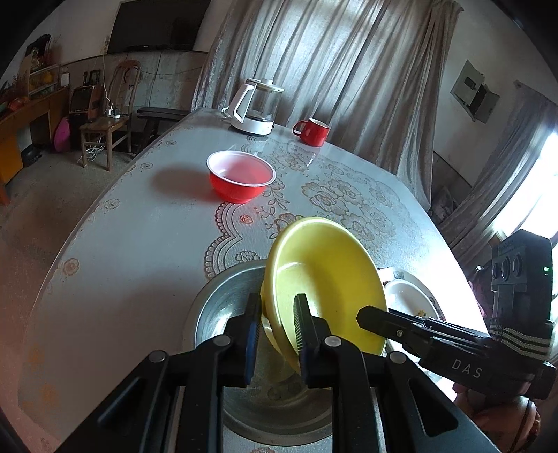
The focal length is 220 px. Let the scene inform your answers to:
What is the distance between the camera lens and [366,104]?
1459 mm

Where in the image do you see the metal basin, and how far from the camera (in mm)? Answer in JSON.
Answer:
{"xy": [223, 310], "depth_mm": 193}

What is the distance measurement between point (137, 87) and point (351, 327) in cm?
238.5

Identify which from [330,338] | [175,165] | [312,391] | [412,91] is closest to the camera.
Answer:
[330,338]

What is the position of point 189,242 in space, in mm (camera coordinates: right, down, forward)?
(-114, -1, 263)

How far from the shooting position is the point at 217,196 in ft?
1.129

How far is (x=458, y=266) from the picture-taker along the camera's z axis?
54.6cm

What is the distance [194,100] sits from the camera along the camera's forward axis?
1478 millimetres

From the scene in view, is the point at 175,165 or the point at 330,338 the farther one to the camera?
the point at 175,165

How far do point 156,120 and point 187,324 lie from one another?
6.239 ft

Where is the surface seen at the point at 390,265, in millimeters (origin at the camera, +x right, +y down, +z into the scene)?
(228, 44, 387)

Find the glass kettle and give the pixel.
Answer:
[256, 106]

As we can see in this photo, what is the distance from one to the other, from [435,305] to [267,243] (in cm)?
31.5

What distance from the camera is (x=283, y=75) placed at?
4.448 ft

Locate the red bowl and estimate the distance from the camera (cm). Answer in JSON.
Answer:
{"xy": [241, 176], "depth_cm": 38.3}

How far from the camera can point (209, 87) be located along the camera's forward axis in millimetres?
1385

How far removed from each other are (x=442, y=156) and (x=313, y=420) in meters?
2.968

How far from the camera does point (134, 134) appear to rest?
1.616 m

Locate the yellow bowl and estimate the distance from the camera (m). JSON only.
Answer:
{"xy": [324, 286], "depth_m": 0.171}

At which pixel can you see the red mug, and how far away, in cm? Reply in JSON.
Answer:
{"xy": [312, 131], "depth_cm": 66.7}

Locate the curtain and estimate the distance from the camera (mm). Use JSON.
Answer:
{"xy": [331, 70], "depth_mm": 1297}

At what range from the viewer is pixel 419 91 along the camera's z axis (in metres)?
1.190

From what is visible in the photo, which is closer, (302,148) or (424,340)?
(424,340)
